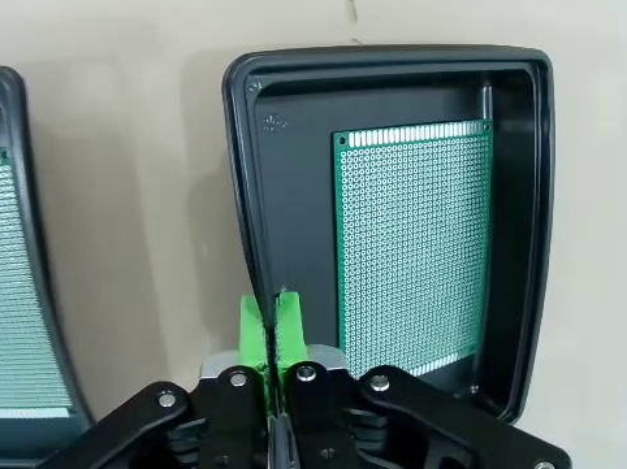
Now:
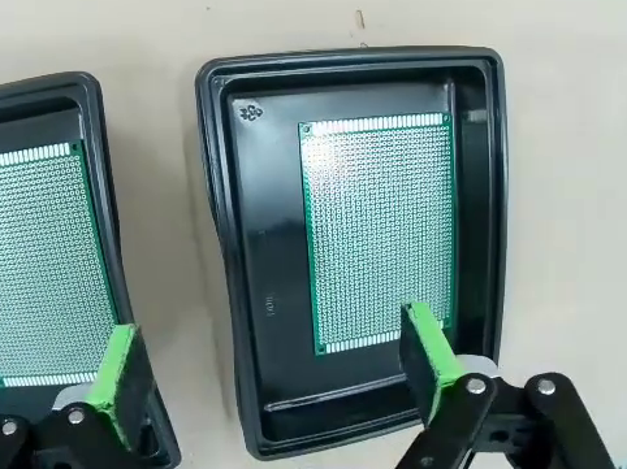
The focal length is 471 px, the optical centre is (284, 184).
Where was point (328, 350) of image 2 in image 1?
hidden
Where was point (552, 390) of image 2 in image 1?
on the gripper
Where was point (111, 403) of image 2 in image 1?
on the gripper
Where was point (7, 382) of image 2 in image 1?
out of view
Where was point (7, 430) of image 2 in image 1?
on the gripper
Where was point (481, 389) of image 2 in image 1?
on the gripper
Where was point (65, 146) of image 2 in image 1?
out of view
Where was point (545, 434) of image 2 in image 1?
on the gripper
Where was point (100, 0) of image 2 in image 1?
out of view
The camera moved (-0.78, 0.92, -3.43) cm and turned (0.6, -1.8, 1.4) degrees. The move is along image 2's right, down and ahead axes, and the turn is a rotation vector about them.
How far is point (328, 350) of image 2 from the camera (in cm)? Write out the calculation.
In image 1: hidden, so can't triangulate
Depth by eye ≈ 23.4 cm
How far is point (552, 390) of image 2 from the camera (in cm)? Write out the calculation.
In image 1: it moves with the camera, so can't triangulate
Depth by eye ≈ 8.8 cm
